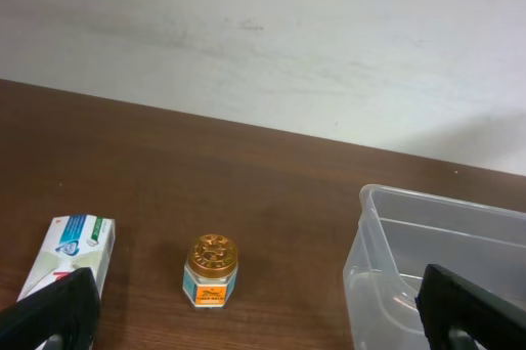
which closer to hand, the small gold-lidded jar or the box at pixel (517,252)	the small gold-lidded jar
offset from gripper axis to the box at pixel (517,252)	right by 24.5 cm and down by 14.1 cm
